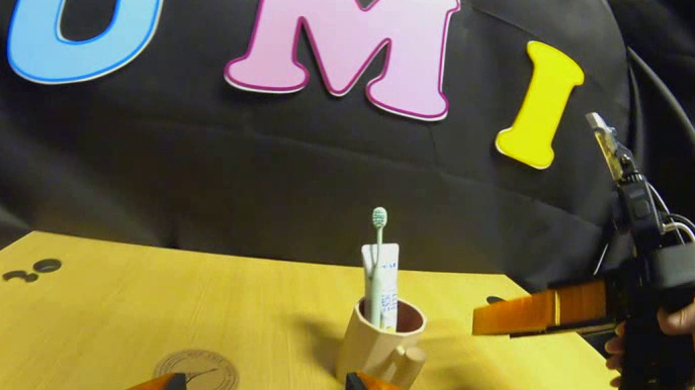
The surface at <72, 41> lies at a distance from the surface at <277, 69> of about 33.8 centimetres.
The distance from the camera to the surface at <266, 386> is 27.1 centimetres.
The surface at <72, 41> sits 31.4 centimetres from the camera.
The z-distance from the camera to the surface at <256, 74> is 43.1 centimetres.
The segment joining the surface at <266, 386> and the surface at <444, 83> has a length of 55.1 centimetres.
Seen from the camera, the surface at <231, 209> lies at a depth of 52.3 centimetres.
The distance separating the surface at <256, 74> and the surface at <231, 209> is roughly 25.9 centimetres.
